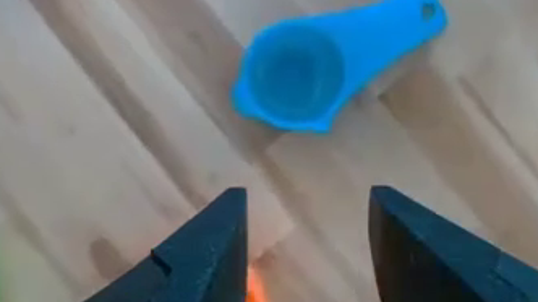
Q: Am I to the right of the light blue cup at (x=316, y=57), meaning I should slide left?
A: no
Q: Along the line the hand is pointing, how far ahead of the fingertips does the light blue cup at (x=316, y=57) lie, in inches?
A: 8.3 inches
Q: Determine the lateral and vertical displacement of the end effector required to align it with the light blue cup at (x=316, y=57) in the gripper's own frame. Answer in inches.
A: 0.8 inches right, 0.8 inches down
